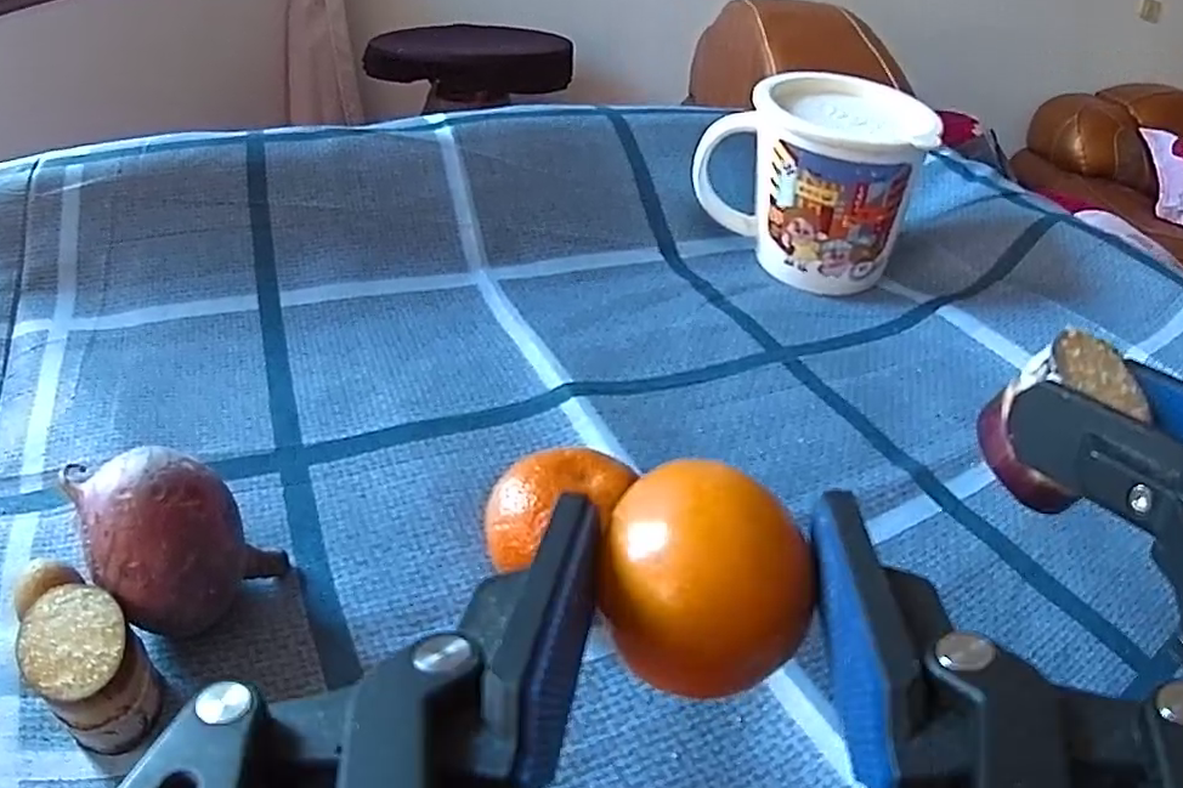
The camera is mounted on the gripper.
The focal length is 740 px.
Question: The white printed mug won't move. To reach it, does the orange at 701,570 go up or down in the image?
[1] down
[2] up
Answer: [2] up

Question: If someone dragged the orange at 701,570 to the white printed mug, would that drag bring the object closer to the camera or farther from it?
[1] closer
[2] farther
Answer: [2] farther

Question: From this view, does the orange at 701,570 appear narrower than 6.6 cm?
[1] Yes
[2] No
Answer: [1] Yes

